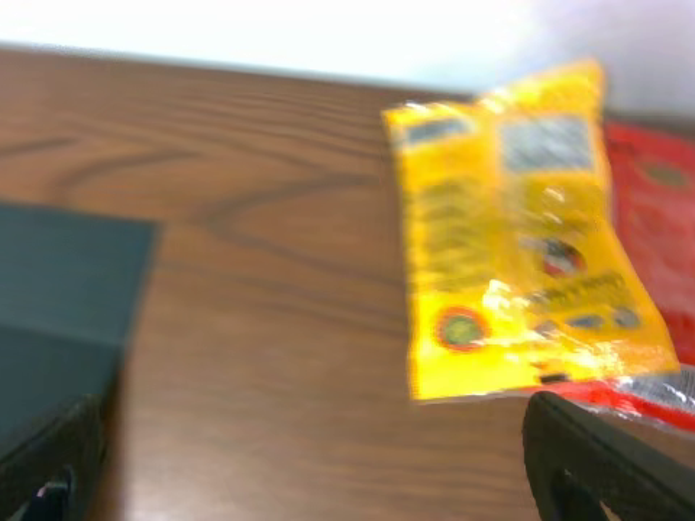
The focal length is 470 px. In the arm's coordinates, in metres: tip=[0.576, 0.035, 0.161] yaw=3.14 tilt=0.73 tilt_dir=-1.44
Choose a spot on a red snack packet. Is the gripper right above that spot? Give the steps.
Red snack packet: pixel (668, 172)
Where the gripper would land: (343, 413)
Gap right in the picture ≈ 0.179 m
Gap up in the picture ≈ 0.124 m
Picture right, in the arm's axes = (cos(yaw), sin(yaw)) = (cos(3.14), sin(3.14)) = (-1.000, 0.002)
Picture up, in the arm's axes = (-sin(yaw), cos(yaw)) = (-0.002, -1.000)
Move = gap right × picture right + gap up × picture up = 0.179 × (-1.000, 0.002) + 0.124 × (-0.002, -1.000) = (-0.179, -0.124) m
New position = tip + move = (0.576, 0.035) + (-0.179, -0.124) = (0.397, -0.089) m
Length of the move = √((-0.179)² + (-0.124)²) = 0.218 m
Lined up (within 0.02 m)? 0.218 ≥ 0.02, so no
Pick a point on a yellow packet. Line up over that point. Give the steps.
Yellow packet: pixel (533, 311)
Where the gripper would land: (343, 413)
Gap right in the picture ≈ 0.091 m
Gap up in the picture ≈ 0.046 m
Picture right, in the arm's axes = (cos(yaw), sin(yaw)) = (cos(3.14), sin(3.14)) = (-1.000, 0.002)
Picture up, in the arm's axes = (-sin(yaw), cos(yaw)) = (-0.002, -1.000)
Move = gap right × picture right + gap up × picture up = 0.091 × (-1.000, 0.002) + 0.046 × (-0.002, -1.000) = (-0.091, -0.046) m
New position = tip + move = (0.576, 0.035) + (-0.091, -0.046) = (0.485, -0.011) m
Length of the move = √((-0.091)² + (-0.046)²) = 0.102 m
Lined up already (within 0.02 m)? 0.102 ≥ 0.02, so no
